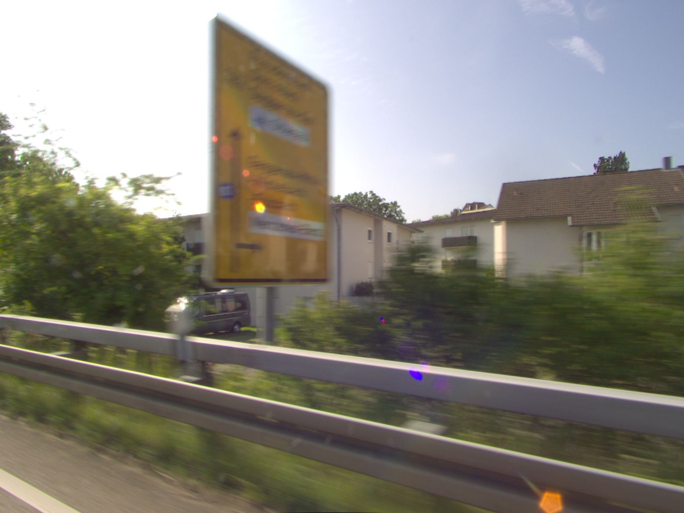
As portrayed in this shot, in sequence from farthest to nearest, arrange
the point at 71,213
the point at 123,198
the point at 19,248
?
the point at 123,198 > the point at 19,248 > the point at 71,213

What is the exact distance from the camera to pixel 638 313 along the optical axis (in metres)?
4.13

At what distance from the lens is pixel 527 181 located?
30.4 meters

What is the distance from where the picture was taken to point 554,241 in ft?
82.9

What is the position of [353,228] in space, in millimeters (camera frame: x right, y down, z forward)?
(820, -1966, 31084)

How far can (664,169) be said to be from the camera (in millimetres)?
26780

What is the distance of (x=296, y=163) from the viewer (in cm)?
591

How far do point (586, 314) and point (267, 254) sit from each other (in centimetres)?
354

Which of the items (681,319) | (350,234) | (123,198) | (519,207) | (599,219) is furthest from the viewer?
(350,234)

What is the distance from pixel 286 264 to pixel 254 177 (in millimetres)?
1198

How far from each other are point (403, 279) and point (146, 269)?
17.5 feet

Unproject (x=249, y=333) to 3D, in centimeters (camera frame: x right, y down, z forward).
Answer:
(-575, 462, 2585)

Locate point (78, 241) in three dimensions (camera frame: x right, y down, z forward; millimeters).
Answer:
(-4568, -243, 7167)

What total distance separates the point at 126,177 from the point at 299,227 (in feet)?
13.7

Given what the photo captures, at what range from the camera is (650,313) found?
406cm

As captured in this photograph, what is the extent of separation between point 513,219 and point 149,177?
22.7 meters

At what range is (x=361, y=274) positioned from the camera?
32.2m

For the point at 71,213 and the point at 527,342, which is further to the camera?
the point at 71,213

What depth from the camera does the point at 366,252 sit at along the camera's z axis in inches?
1305

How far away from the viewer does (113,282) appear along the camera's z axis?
7.42 meters

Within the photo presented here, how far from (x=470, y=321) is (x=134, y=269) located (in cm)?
584

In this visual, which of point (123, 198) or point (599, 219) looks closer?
point (123, 198)
